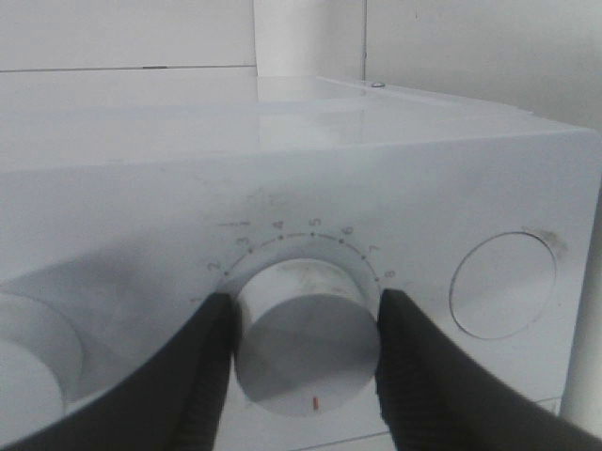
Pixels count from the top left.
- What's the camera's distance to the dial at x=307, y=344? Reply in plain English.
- Around 11.0 cm.
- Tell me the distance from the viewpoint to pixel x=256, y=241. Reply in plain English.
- Its depth is about 11.9 cm.
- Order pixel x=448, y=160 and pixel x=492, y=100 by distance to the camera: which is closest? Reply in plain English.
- Pixel x=448, y=160, by the look of it.
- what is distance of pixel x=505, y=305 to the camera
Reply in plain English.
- Depth: 14.4 cm.
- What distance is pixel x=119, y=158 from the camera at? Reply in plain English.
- That's 10.9 cm.
